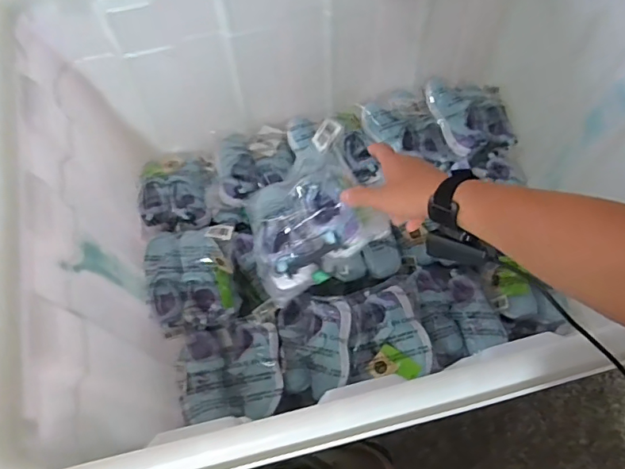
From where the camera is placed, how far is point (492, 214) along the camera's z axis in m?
0.452

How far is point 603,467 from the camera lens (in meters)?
1.076

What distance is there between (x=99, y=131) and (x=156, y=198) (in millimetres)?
163

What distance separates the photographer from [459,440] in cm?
108.8

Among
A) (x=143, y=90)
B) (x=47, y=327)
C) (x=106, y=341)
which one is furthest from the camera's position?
(x=143, y=90)

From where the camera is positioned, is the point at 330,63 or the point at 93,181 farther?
the point at 330,63

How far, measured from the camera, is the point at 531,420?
1.109 m

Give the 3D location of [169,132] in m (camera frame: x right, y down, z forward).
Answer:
(-0.297, -0.209, 1.052)

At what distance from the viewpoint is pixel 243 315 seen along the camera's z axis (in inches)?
37.93

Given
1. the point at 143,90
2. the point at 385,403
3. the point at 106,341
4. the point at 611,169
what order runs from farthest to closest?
1. the point at 143,90
2. the point at 611,169
3. the point at 106,341
4. the point at 385,403

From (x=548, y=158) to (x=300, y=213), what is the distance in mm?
583

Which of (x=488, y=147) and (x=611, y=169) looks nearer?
(x=611, y=169)

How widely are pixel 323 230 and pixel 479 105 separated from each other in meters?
0.579

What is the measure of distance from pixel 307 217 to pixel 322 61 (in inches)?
17.86

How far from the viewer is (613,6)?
2.437 ft

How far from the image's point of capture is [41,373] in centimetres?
56.1

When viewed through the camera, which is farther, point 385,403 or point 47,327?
point 47,327

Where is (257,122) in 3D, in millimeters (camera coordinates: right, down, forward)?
(-116, -234, 1071)

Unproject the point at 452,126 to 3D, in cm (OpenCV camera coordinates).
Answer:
(28.9, -21.9, 103.4)

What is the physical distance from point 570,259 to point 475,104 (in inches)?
27.98

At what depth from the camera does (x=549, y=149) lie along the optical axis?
97.1cm

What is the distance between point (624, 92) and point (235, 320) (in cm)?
74.2

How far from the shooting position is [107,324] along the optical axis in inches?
30.66
